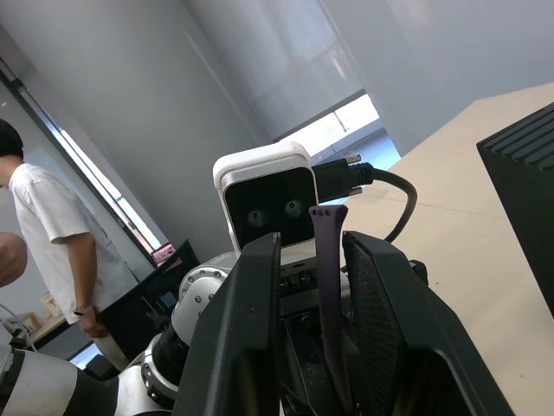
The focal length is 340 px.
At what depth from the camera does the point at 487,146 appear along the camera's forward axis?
0.684 feet

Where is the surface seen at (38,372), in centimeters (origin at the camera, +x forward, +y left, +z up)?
(26.0, 19.0, -12.9)

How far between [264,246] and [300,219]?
78mm

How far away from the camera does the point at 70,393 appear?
269 millimetres

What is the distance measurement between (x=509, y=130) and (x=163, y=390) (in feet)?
1.050

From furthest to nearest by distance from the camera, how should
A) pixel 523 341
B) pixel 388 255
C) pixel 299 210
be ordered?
pixel 523 341, pixel 299 210, pixel 388 255

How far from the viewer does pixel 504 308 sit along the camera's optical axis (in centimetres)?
28.9

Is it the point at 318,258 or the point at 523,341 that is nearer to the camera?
the point at 318,258

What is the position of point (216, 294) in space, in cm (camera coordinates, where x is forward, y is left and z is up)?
(7.2, 1.3, -1.8)

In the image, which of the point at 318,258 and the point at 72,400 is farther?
the point at 72,400

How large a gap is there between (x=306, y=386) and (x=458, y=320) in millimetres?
50

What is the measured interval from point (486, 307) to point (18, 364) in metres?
0.392

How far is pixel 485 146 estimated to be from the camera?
210 millimetres

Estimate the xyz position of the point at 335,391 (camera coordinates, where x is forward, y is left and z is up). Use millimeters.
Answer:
(91, -15, -49)

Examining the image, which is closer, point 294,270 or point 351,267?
point 351,267

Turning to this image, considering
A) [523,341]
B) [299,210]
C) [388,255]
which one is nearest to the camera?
[388,255]

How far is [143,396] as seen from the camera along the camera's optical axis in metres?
0.281

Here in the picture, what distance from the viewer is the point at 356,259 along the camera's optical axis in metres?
0.085

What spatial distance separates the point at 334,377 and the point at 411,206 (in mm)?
156

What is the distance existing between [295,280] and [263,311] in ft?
0.334

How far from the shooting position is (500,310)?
290mm

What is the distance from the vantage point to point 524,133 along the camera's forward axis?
198mm

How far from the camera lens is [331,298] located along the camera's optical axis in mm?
92
